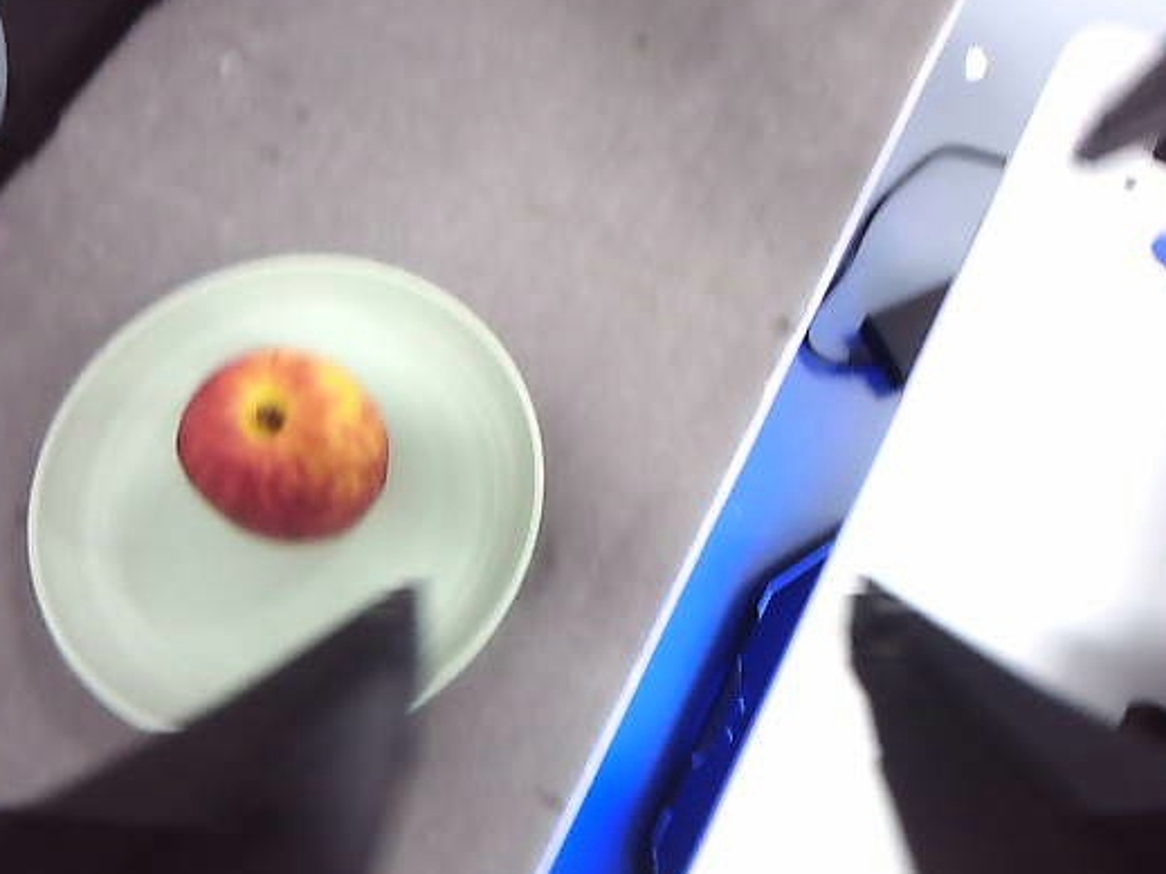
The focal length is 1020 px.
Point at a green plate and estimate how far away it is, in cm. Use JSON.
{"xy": [167, 605], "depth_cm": 40.6}
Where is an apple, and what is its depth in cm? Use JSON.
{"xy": [284, 441], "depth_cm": 37.1}
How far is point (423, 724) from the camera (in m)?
0.400
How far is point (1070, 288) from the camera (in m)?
0.452
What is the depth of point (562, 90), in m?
0.489
